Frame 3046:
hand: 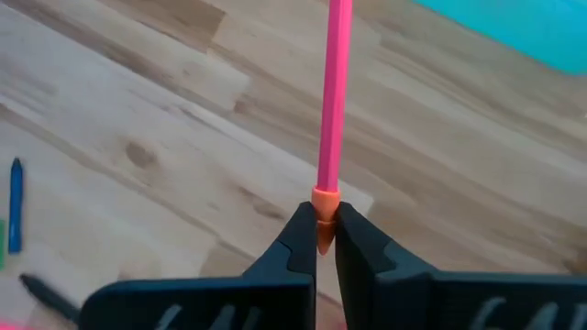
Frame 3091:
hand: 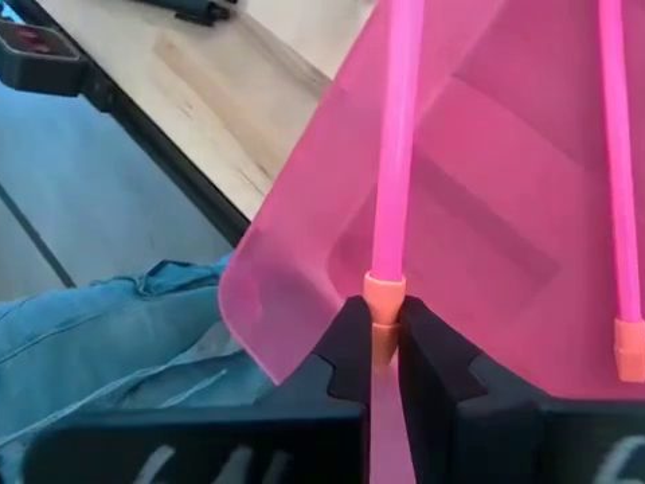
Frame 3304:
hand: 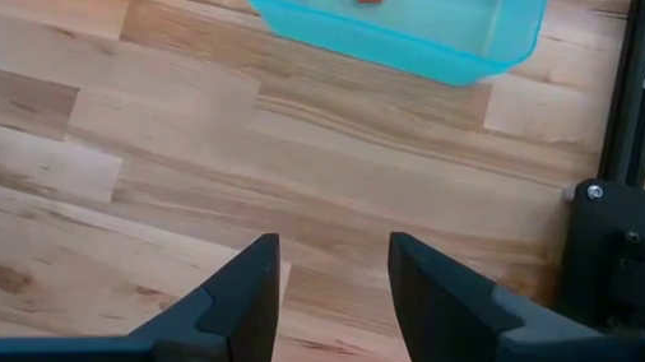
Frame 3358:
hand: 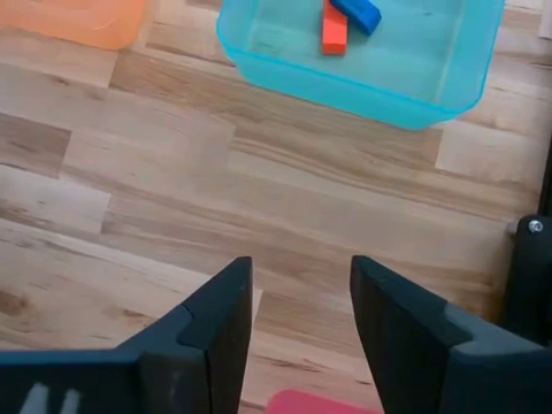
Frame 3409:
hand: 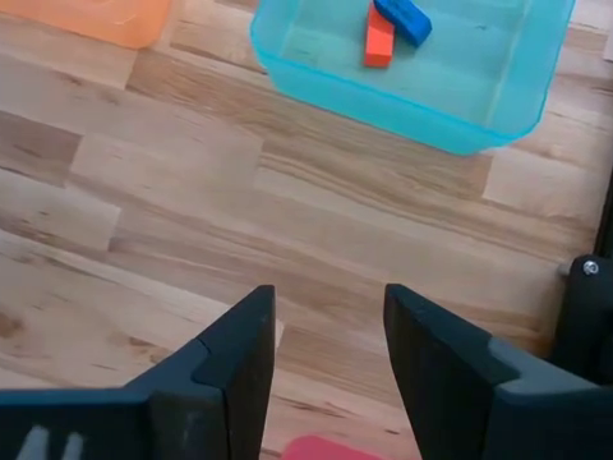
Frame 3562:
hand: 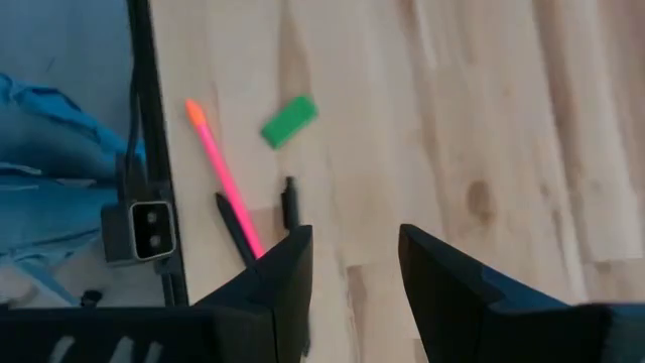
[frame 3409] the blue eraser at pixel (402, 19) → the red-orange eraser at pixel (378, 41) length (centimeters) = 2
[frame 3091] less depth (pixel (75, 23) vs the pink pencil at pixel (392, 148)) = pink pencil at pixel (392, 148)
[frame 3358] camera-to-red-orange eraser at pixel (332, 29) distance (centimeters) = 32
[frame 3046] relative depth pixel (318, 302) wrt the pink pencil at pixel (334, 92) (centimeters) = 15
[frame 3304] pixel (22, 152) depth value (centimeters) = 30
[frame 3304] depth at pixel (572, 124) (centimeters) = 32
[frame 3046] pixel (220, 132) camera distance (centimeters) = 26
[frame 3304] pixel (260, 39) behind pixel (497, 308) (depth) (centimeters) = 25
